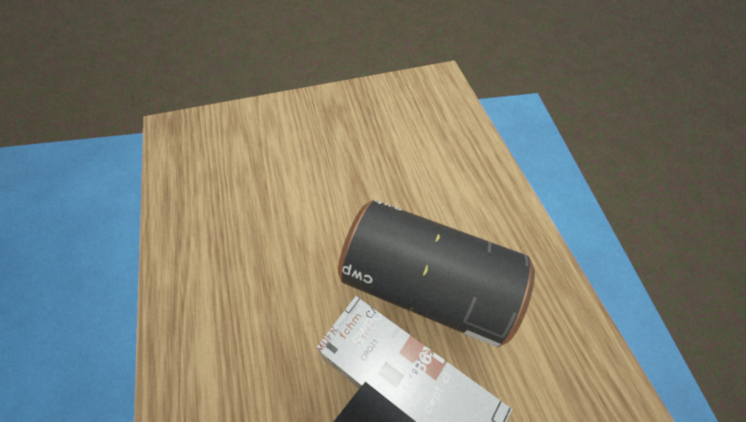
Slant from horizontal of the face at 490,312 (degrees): 44°
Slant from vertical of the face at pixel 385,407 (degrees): 39°
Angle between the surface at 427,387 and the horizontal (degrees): 0°
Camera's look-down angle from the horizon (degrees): 59°
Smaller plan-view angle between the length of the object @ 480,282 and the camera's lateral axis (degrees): 23°
